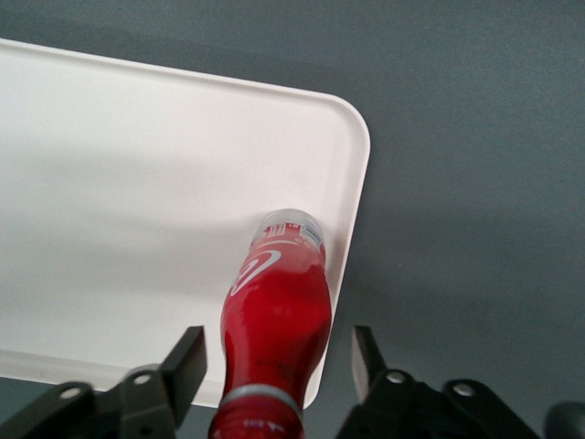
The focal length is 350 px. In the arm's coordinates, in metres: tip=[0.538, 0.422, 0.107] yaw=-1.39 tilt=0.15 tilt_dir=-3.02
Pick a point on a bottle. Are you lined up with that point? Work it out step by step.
Bottle: at (277, 306)
Where the gripper would land: (285, 246)
Error right in the picture ≈ 0.004 m
Error up in the picture ≈ 0.025 m (as if seen from straight overhead; perspective puts the point's pixel below the landing spot)
Picture right, in the arm's axes = (cos(yaw), sin(yaw)) = (cos(-1.39), sin(-1.39)) = (0.180, -0.984)
Picture up, in the arm's axes = (-sin(yaw), cos(yaw)) = (0.984, 0.180)
Move = error right × picture right + error up × picture up = 0.004 × (0.180, -0.984) + 0.025 × (0.984, 0.180) = (0.025, 0.001) m
Goal = tip + move = (0.538, 0.422) + (0.025, 0.001) = (0.563, 0.423) m
Distance to move = √(0.025² + 0.001²) = 0.025 m
Lined up (within 0.02 m)? 0.025 ≥ 0.02, so no
